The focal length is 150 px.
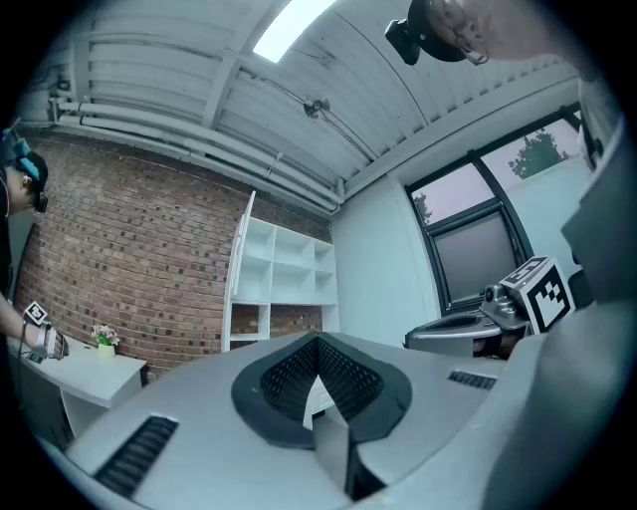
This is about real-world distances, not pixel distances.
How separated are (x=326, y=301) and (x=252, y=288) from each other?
70.8 cm

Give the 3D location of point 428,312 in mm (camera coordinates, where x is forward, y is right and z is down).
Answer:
(1046, 909, 485)

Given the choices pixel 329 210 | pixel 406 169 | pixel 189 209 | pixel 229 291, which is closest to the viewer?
pixel 229 291

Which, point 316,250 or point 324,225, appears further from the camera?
point 324,225

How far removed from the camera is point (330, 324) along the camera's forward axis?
1483 mm

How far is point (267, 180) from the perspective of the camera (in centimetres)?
155.7

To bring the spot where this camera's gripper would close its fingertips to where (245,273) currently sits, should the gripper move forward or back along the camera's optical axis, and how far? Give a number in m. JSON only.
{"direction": "forward", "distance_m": 1.095}

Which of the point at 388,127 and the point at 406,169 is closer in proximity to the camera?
the point at 388,127

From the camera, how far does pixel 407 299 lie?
1.23 m

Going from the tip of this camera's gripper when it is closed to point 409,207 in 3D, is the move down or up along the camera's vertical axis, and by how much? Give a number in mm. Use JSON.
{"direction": "up", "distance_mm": 534}

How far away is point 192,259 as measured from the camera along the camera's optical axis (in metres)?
1.01

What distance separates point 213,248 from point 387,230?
1.72 meters

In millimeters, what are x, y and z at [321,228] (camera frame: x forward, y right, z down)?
(2159, 38, -373)

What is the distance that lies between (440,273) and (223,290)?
202.1 cm

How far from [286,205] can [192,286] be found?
136.9 cm

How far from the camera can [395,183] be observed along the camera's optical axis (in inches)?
60.69

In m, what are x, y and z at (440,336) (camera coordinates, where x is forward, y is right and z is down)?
(0.124, 0.131, 0.089)

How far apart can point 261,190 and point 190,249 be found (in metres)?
1.04

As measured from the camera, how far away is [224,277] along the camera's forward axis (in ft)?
3.76

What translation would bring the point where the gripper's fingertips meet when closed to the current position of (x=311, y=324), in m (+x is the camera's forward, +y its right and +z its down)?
(1.446, -0.100, 0.716)

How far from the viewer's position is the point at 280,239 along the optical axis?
1.49 meters

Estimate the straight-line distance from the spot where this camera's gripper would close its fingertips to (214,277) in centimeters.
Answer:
132.3

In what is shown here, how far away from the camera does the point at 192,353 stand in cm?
79.4

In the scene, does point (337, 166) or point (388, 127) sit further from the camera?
point (337, 166)

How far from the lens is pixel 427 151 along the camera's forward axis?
1.25 m

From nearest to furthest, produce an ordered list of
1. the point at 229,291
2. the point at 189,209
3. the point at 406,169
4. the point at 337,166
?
the point at 229,291
the point at 189,209
the point at 406,169
the point at 337,166

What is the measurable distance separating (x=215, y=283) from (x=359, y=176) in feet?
6.74
